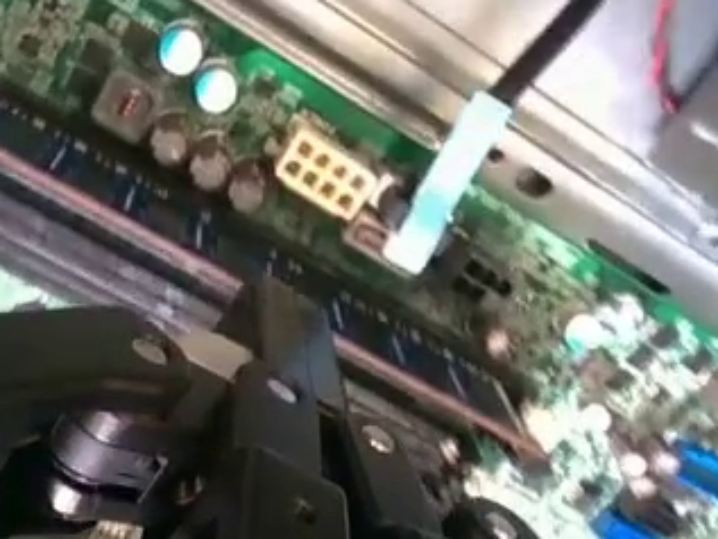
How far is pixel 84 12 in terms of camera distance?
0.570ft

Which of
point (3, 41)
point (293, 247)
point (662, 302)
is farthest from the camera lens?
point (662, 302)

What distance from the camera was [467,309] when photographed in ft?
0.678

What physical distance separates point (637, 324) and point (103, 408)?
0.487ft

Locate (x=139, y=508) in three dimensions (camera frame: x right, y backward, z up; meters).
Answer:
(-0.027, -0.105, -0.029)

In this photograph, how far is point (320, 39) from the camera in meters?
0.192

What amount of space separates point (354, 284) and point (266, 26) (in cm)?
6.2

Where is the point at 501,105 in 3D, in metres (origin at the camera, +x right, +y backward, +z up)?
(0.026, -0.179, 0.031)

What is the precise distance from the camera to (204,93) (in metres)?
0.175

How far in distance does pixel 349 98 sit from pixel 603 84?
0.059 metres

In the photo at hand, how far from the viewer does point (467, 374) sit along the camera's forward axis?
198 millimetres

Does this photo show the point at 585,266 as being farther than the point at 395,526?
Yes

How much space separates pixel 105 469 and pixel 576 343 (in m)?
0.132

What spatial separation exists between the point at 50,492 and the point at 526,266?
5.24 inches

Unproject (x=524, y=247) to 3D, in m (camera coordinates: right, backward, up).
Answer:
(0.036, -0.205, 0.004)

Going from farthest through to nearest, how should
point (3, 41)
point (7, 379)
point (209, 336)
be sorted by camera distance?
point (3, 41) → point (209, 336) → point (7, 379)

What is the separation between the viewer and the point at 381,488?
110 mm

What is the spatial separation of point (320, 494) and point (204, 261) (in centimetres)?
8.9

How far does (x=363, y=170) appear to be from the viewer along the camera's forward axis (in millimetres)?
181

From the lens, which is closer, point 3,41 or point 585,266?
point 3,41

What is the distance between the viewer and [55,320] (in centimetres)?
10.6

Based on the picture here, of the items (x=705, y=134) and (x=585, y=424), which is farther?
(x=585, y=424)

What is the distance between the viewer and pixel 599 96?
0.211 metres
